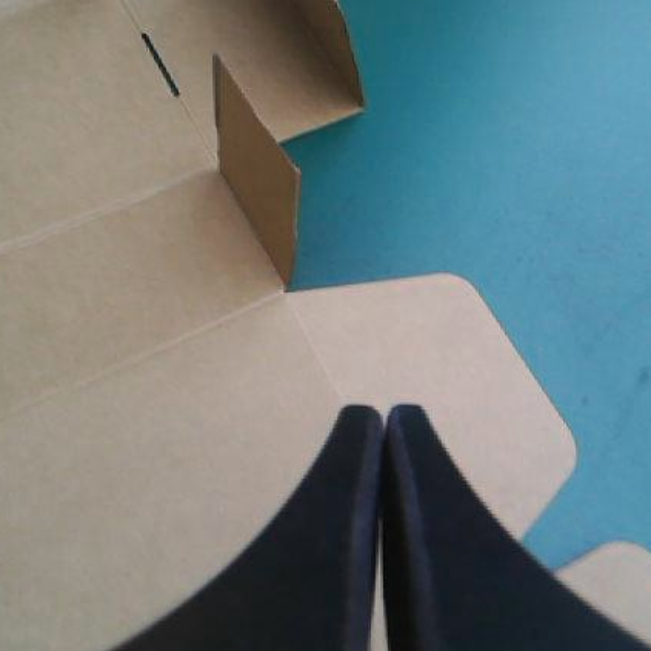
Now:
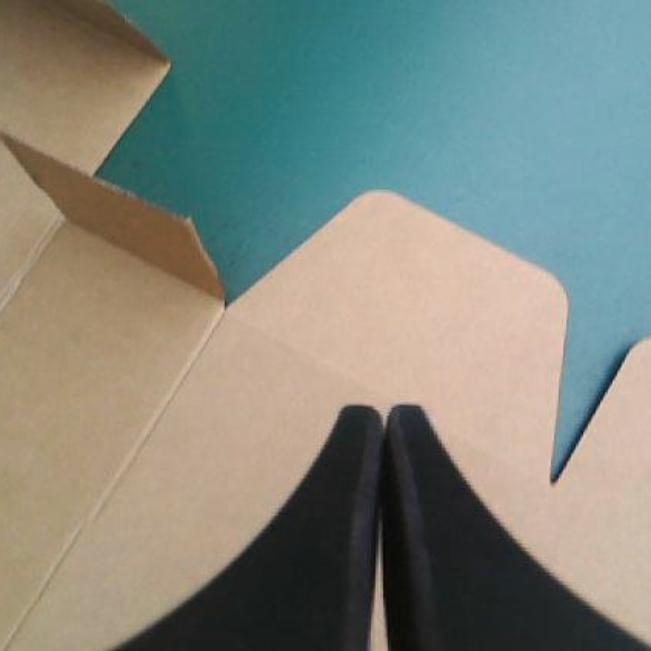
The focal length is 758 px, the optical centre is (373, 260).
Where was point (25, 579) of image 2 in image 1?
[118, 398]
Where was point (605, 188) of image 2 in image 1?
[596, 114]
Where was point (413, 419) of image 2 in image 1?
on the gripper
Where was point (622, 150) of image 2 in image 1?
[606, 89]
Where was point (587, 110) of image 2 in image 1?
[575, 63]
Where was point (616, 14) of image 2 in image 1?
[590, 3]
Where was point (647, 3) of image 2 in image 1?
out of view
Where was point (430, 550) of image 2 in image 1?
on the gripper
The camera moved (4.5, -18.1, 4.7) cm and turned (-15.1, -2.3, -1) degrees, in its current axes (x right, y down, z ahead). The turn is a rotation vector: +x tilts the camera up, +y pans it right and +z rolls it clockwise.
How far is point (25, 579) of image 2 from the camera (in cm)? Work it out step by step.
In image 1: (118, 398)
Lens distortion: small
With the camera's turn undone = (118, 398) rotated by (15.1, 2.3, 1) degrees = (154, 192)
Disparity in y = 192 - 579 = -387 px
Pixels from centre = 192 - 260 = -68 px
Depth = (focal length * move down - pixels from centre * move ahead) / disparity = (758 * (-18.1) - (-68) * 4.7) / (-387) = (-13719.8 - (-319.6)) / (-387) = -13400.2 / (-387) = 34.6 cm
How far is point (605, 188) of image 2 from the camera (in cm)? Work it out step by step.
In image 1: (596, 114)
Lens distortion: small
With the camera's turn undone = (596, 114) rotated by (15.1, 2.3, 1) degrees = (657, -109)
Disparity in y = -109 - 188 = -297 px
Pixels from centre = -109 - 260 = -369 px
Depth = (focal length * move down - pixels from centre * move ahead) / disparity = (758 * (-18.1) - (-369) * 4.7) / (-297) = (-13719.8 - (-1734.3)) / (-297) = -11985.5 / (-297) = 40.4 cm
